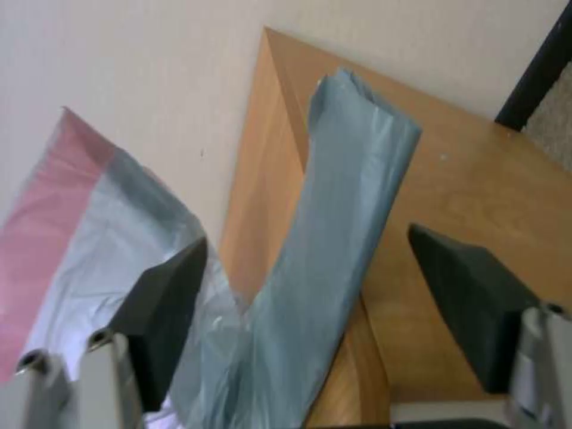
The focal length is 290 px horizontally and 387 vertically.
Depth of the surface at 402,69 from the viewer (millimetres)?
I'd say 405 millimetres.

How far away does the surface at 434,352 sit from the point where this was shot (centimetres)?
12.6 centimetres, roughly.

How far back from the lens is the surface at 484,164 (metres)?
It's roughly 0.316 metres from the lens.

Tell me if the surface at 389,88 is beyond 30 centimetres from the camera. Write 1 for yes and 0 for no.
1

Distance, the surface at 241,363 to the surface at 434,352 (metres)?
Around 0.099 metres.

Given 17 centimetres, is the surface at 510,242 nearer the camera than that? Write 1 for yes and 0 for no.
0

